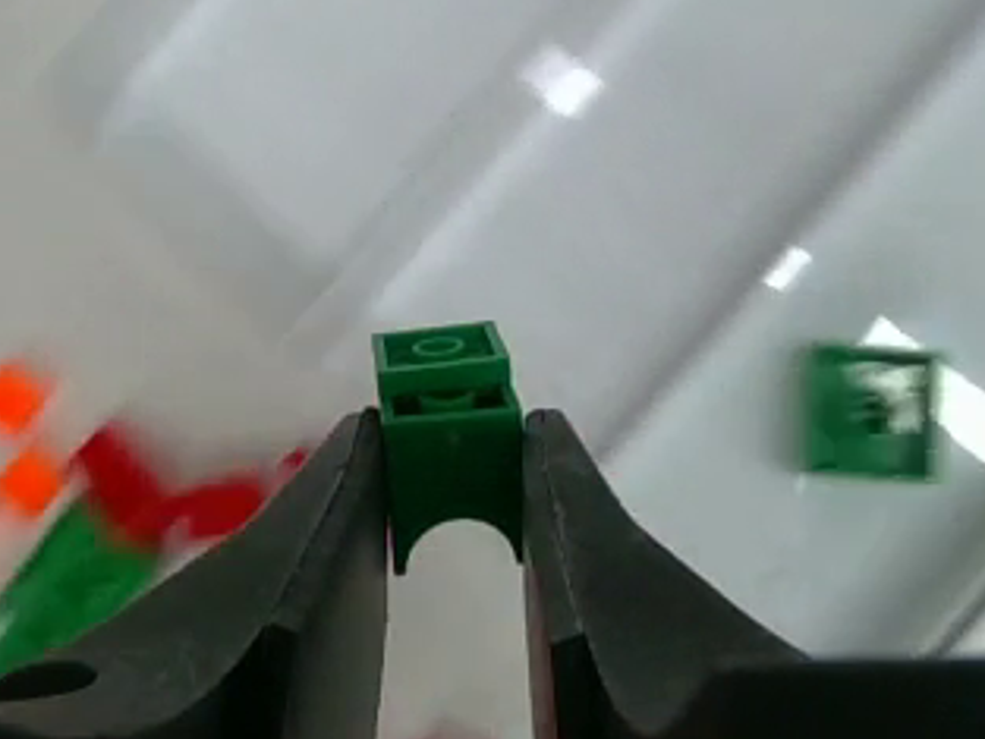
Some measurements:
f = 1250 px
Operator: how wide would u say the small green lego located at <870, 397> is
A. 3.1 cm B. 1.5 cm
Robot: A
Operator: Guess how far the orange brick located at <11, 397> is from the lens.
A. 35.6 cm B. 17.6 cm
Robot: A
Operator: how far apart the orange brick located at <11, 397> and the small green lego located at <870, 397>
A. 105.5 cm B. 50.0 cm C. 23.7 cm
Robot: C
